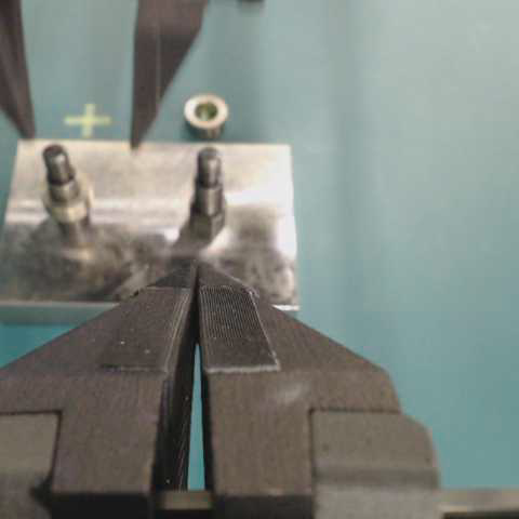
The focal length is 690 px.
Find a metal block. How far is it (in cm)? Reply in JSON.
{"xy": [53, 278], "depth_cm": 33.0}
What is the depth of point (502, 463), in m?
0.311
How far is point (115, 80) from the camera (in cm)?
41.8
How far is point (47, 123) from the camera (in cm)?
40.2
